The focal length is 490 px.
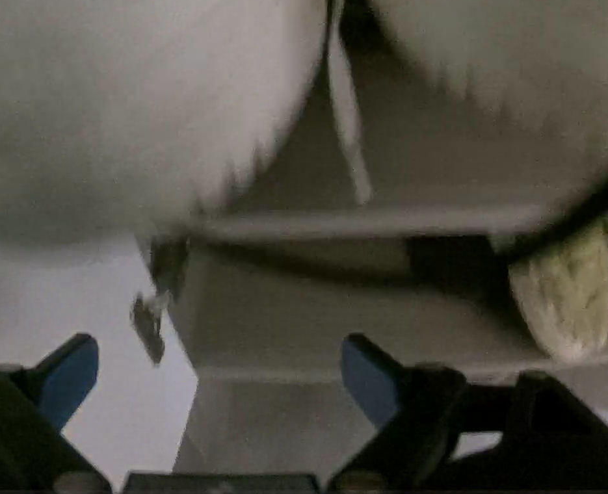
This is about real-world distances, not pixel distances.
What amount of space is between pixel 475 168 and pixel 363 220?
9.0 cm

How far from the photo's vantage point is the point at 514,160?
1.025 ft

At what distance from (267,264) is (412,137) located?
22.2 centimetres

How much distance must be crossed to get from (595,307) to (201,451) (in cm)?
46.2

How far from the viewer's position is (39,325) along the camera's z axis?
0.234 m

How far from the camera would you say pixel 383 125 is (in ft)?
1.142

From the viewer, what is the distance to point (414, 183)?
31.0 centimetres

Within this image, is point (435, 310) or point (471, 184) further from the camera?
point (435, 310)

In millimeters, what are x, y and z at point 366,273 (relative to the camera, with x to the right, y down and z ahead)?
(63, 26, 485)

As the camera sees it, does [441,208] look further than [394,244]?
No

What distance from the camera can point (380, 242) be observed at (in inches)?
20.01

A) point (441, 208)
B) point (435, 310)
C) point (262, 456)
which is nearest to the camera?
point (441, 208)

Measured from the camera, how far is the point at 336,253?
50.6 centimetres

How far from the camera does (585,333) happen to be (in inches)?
13.97

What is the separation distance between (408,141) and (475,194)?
6.6cm

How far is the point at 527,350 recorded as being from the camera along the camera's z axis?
399mm

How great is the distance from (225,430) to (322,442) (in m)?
0.122

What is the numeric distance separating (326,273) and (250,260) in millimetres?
81

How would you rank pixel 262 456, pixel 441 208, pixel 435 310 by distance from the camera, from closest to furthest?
pixel 441 208 < pixel 435 310 < pixel 262 456

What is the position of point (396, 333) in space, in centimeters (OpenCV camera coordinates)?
(8.6, 7.9, 43.7)

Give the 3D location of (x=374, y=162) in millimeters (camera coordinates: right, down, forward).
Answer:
(49, -57, 325)

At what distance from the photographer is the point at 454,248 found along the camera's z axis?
18.80 inches
